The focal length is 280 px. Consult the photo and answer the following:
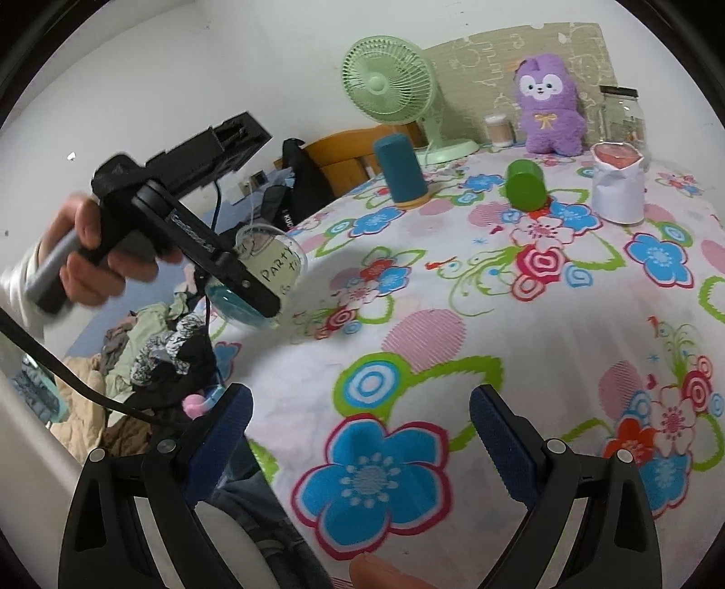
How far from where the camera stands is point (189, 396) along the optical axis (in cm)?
72.8

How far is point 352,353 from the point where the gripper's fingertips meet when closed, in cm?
8.2

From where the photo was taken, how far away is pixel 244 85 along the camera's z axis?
3.238 feet

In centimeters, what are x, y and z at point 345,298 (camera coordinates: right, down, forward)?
(-1.5, -1.1, 27.3)

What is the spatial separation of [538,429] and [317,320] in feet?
0.685

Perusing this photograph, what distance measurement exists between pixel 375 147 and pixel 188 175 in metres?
0.274

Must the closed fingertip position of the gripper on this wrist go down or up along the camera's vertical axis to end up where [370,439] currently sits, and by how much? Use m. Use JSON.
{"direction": "down", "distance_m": 0.039}

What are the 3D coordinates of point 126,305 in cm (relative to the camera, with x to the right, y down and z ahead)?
(-124.8, -2.6, 109.3)

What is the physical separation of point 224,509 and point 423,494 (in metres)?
0.289

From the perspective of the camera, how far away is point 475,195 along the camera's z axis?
0.336 m

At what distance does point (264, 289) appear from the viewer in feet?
0.589

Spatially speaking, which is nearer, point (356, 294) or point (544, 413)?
point (544, 413)

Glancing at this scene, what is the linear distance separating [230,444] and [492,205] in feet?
1.146

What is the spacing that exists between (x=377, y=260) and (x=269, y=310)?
0.512ft

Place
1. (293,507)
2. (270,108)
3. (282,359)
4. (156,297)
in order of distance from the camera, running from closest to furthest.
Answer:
1. (293,507)
2. (282,359)
3. (270,108)
4. (156,297)

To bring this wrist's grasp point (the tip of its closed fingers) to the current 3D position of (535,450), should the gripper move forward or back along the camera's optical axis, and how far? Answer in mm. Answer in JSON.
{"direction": "back", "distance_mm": 65}

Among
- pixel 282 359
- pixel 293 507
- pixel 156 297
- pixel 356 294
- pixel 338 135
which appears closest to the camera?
pixel 293 507

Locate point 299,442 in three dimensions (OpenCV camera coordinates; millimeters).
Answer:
(-41, 87, 166)

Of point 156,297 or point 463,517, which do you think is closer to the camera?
point 463,517

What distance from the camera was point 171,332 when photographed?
933 mm

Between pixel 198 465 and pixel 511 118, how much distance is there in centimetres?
73.8

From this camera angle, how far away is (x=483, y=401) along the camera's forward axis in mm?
97

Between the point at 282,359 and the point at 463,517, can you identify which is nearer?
the point at 463,517

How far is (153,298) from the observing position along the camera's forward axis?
1.184 m

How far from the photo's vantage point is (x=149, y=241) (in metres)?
0.148

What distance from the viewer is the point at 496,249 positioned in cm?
23.5

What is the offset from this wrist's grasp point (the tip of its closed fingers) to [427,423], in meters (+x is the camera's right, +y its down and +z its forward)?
(0.036, 0.027, 0.015)
